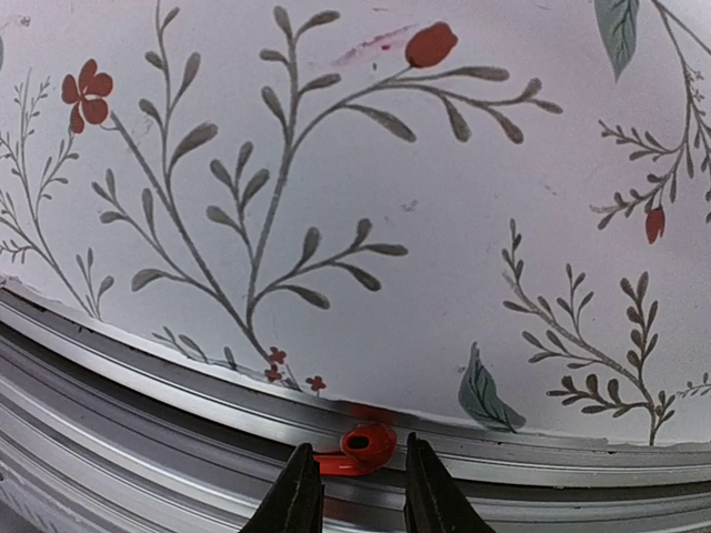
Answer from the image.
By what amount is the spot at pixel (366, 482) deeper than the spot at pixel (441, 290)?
0.031 m
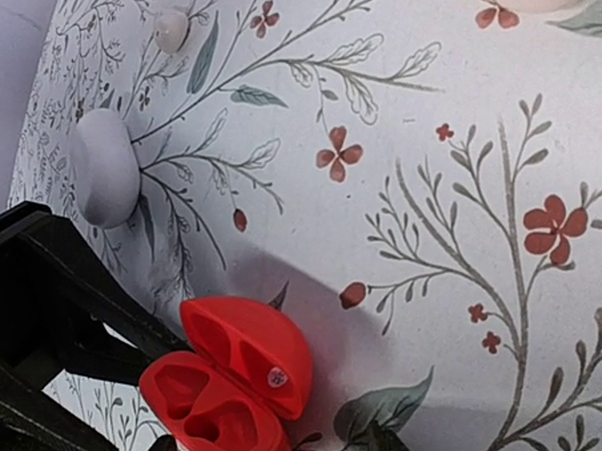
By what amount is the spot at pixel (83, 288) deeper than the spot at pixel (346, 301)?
0.027 m
